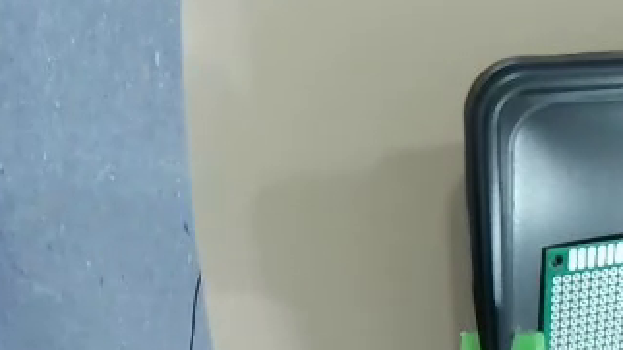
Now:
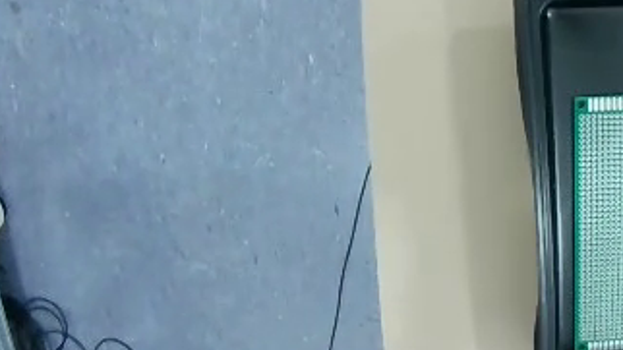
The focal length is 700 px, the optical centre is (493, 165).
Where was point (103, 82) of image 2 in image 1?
out of view
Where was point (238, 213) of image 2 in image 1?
[82, 231]
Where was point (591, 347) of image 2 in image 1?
out of view
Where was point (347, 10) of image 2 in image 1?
hidden
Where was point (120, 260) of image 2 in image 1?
out of view
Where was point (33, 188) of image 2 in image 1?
out of view
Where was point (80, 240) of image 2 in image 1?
out of view
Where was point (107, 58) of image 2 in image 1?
out of view
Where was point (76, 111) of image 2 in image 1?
out of view
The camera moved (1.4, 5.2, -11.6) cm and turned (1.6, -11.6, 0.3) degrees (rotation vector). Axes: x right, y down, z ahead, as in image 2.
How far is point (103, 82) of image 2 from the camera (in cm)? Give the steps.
In image 1: out of view, so can't triangulate
Depth ≈ 115.7 cm
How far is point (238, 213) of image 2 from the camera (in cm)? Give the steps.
In image 1: (82, 231)
Lens distortion: too large to triangulate
Depth ≈ 124.2 cm
